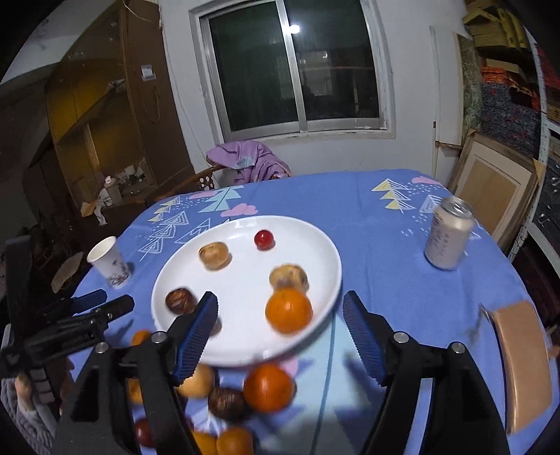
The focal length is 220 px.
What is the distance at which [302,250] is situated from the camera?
1.044ft

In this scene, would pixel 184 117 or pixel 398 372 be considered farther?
pixel 184 117

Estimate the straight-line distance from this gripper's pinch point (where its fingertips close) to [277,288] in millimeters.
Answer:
113

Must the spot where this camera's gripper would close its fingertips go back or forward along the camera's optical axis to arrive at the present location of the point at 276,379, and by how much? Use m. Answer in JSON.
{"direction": "forward", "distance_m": 0.019}

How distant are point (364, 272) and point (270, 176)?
729mm

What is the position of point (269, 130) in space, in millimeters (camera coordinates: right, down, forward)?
(-80, -740, 1340)

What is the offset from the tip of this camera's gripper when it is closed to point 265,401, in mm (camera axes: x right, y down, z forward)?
(-14, 95, 9)

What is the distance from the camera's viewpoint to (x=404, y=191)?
1.401ft

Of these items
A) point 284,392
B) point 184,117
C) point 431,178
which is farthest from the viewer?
point 184,117

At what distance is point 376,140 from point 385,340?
4.465 feet

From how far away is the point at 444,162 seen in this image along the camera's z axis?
1.073 metres

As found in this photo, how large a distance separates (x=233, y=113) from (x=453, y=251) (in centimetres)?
152.9

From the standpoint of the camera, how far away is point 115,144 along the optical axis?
1241 mm

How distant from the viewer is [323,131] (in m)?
1.249

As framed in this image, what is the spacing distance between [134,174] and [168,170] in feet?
1.602

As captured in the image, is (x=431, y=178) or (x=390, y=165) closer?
(x=431, y=178)

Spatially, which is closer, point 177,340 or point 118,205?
point 177,340

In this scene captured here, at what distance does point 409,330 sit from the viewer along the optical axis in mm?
193

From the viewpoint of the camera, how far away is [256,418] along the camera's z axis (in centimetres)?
15.0

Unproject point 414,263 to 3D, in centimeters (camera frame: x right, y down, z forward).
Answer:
(19.3, 3.6, 27.0)

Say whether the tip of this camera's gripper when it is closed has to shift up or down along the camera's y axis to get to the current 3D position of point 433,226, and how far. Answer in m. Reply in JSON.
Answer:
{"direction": "up", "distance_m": 0.054}

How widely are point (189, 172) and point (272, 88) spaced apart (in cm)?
80.9

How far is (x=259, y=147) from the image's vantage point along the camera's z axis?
102.9 cm

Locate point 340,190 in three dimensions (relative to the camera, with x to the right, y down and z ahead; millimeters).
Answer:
(135, -110, 472)

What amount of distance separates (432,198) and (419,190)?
0.041 m

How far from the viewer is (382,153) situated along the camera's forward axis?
1.175 metres

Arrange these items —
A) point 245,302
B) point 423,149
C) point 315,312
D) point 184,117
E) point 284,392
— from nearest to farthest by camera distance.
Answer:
point 284,392 < point 315,312 < point 245,302 < point 423,149 < point 184,117
